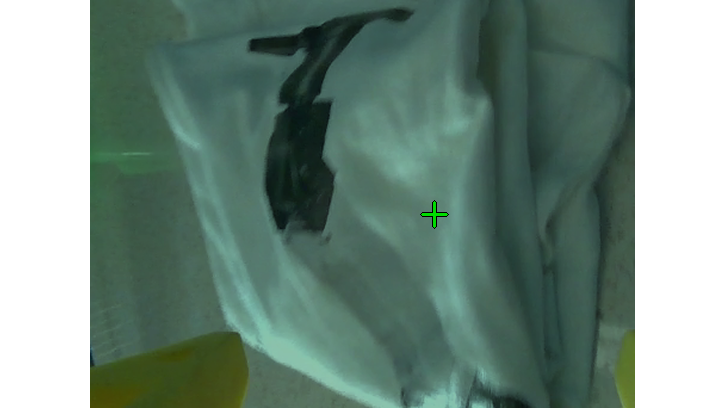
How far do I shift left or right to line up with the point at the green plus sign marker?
right: 2 mm
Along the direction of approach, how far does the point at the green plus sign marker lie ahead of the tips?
73 mm
